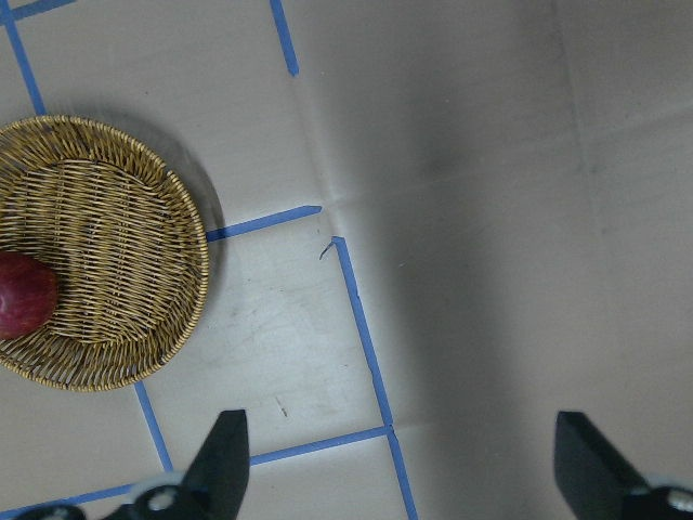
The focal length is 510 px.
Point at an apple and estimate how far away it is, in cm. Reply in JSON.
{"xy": [27, 281], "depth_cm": 44.6}
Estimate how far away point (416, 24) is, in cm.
44.1
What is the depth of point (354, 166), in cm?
47.0
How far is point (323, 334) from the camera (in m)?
0.508
